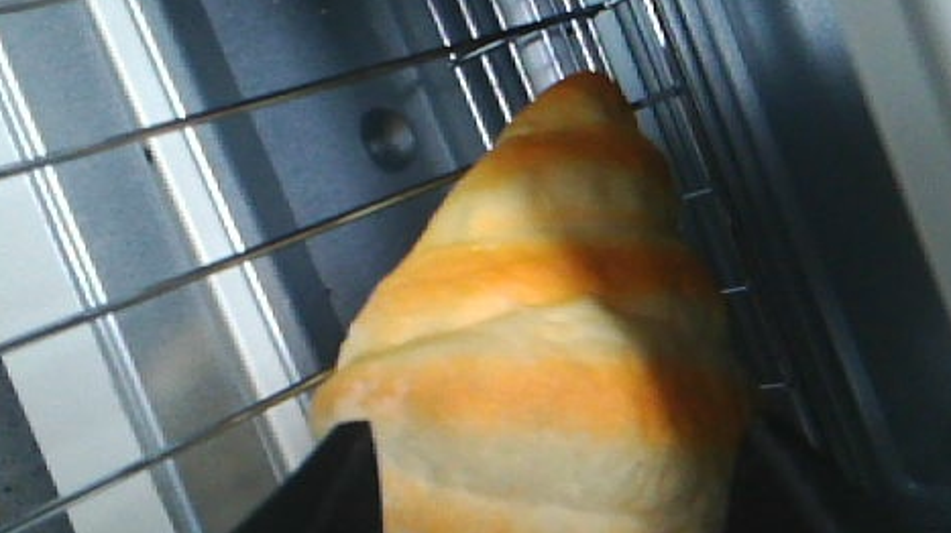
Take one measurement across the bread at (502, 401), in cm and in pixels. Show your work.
Actual size ≈ 5.4 cm
Endpoints: (316, 401), (744, 401)
Size in pixels = 744 − 316 = 428 px
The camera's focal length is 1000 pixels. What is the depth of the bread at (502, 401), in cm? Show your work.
Depth = focal length × actual size ÷ size in pixels = 1000 × 5.4 ÷ 428 = 12.6 cm
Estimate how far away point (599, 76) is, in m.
0.17
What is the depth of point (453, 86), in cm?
25.3
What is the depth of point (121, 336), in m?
0.18
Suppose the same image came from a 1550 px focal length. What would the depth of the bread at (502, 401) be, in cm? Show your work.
Depth = focal length × actual size ÷ size in pixels = 1550 × 5.4 ÷ 428 = 19.6 cm
